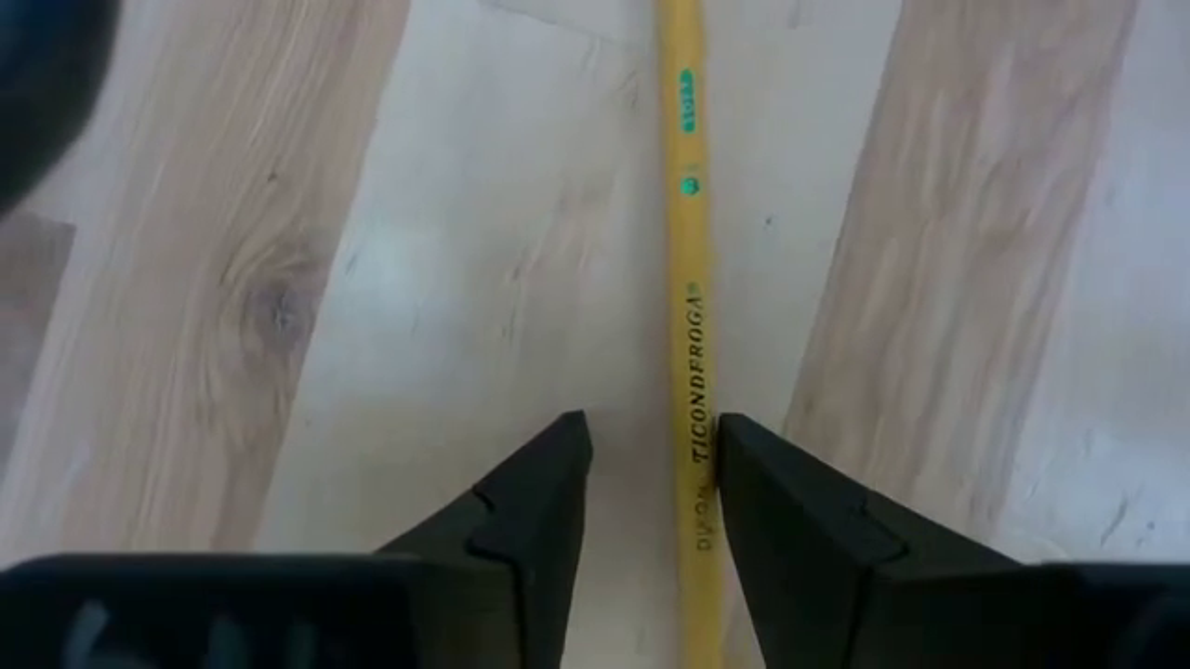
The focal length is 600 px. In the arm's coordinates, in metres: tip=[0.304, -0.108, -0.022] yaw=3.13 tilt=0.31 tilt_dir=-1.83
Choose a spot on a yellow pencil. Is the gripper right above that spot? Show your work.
Yellow pencil: at (688, 279)
Where the gripper would land: (655, 445)
Offset right in the image: about 0.004 m
Offset up in the image: about 0.029 m
Image right, in the arm's axes = (cos(yaw), sin(yaw)) = (cos(3.13), sin(3.13)) = (-1.000, 0.012)
Image up, in the arm's axes = (-sin(yaw), cos(yaw)) = (-0.012, -1.000)
Move = offset right * image right + offset up * image up = 0.004 * (-1.000, 0.012) + 0.029 * (-0.012, -1.000) = (-0.004, -0.029) m
New position = tip + move = (0.304, -0.108) + (-0.004, -0.029) = (0.300, -0.137) m
Length of the move = sqrt((-0.004)^2 + (-0.029)^2) = 0.029 m
Lined up (within 0.02 m)? 0.029 >= 0.02, so no
